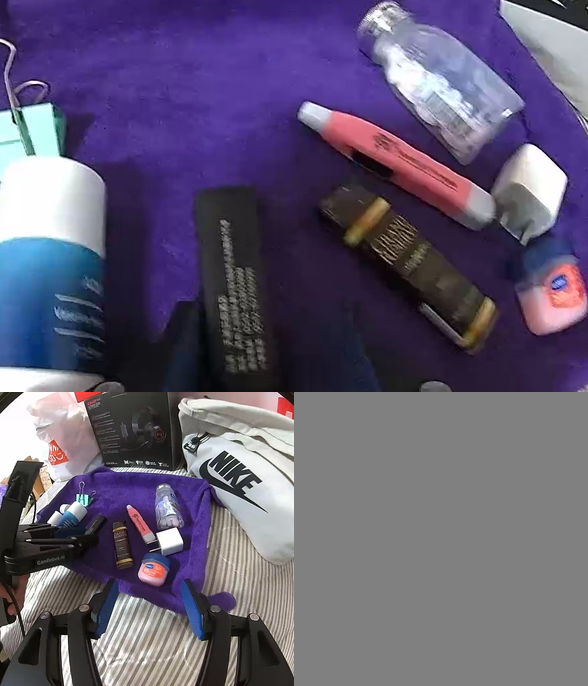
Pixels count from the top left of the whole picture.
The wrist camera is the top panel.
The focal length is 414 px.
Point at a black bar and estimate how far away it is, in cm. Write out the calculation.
Pixel: (242, 314)
Edge pixels: (206, 318), (267, 309)
Size in pixels = √((267 − 206)² + (318 − 309)²) = 62 px
Real size ≈ 1.8 cm
Distance from the camera = focal length × real size / size in pixels = 414 × 1.8 / 62 = 12.0 cm
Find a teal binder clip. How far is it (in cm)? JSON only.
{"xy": [9, 139], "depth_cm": 12.9}
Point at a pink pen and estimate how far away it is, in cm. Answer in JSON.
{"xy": [399, 162], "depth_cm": 15.2}
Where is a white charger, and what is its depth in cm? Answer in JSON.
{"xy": [531, 190], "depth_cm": 14.1}
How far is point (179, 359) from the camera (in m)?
0.092
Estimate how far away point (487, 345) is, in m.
0.135
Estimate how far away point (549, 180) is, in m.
0.146
